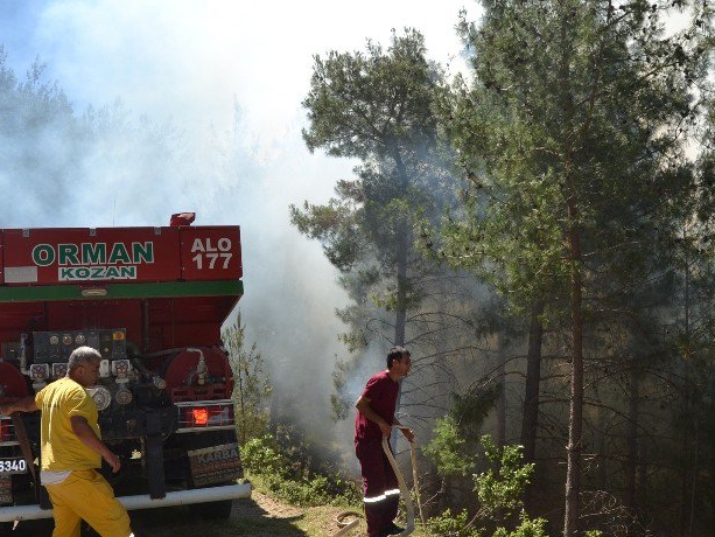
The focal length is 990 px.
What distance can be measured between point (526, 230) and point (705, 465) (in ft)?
35.3

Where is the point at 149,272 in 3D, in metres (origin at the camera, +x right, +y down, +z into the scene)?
(-1.86, 0.04, 8.95)

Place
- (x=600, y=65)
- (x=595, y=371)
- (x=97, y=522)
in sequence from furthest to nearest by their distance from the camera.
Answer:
(x=595, y=371) → (x=600, y=65) → (x=97, y=522)

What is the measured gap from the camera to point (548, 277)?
13026 mm

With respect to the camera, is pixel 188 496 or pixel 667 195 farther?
pixel 667 195

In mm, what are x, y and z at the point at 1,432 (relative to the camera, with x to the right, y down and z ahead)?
(-2917, 1344, 8194)

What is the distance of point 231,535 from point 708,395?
1395 centimetres

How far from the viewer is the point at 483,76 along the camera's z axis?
15.1 meters

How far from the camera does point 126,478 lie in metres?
9.43

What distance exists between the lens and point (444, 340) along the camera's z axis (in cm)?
2690

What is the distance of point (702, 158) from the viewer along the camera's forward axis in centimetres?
1582

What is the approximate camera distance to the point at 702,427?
21.0 meters

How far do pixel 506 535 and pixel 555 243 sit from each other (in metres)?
4.80

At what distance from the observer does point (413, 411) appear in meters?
29.6

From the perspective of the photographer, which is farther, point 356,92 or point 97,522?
point 356,92

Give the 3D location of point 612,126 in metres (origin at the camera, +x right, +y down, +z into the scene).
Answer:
(3.74, -2.07, 14.48)

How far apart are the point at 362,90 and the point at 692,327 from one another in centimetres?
951

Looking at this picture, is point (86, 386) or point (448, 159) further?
point (448, 159)

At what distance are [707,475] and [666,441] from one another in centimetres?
135

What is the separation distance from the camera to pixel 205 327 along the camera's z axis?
33.6 ft

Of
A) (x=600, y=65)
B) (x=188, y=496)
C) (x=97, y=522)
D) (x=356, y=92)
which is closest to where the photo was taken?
(x=97, y=522)

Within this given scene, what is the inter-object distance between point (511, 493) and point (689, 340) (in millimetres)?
9188

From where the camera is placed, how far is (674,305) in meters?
19.6
